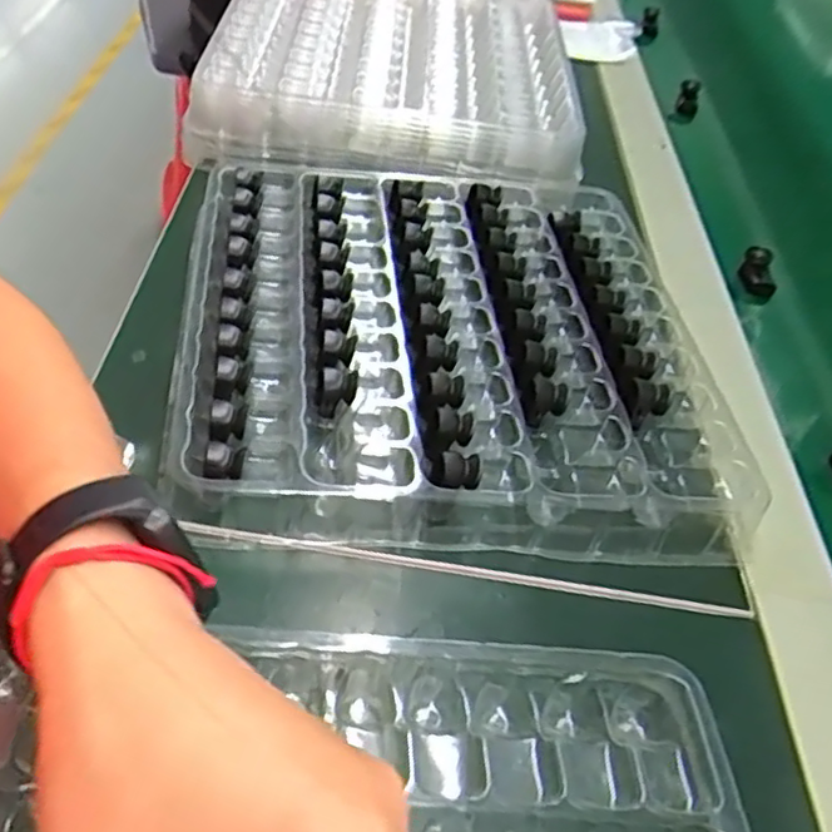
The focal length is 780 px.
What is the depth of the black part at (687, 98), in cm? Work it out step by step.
Edge pixels: (695, 79), (680, 122)
Physical size ≈ 3.9 cm
Size in pixels = √((695 - 680)² + (122 - 79)²) = 46 px
Distance from the camera = focal length × physical size / size in pixels = 780 × 3.9 / 46 = 66.1 cm
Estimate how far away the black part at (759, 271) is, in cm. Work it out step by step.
Edge pixels: (753, 245), (760, 302)
Physical size ≈ 3.6 cm
Size in pixels = √((760 - 753)² + (302 - 245)²) = 57 px
Distance from the camera = focal length × physical size / size in pixels = 780 × 3.6 / 57 = 49.3 cm
